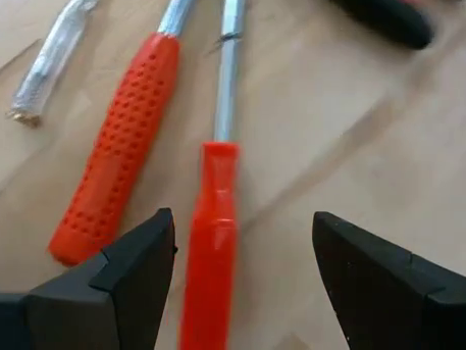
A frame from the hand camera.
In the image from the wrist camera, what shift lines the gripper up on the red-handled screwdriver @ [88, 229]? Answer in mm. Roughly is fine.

Left: 61 mm / down: 14 mm

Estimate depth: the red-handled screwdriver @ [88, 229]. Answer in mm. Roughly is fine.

136 mm

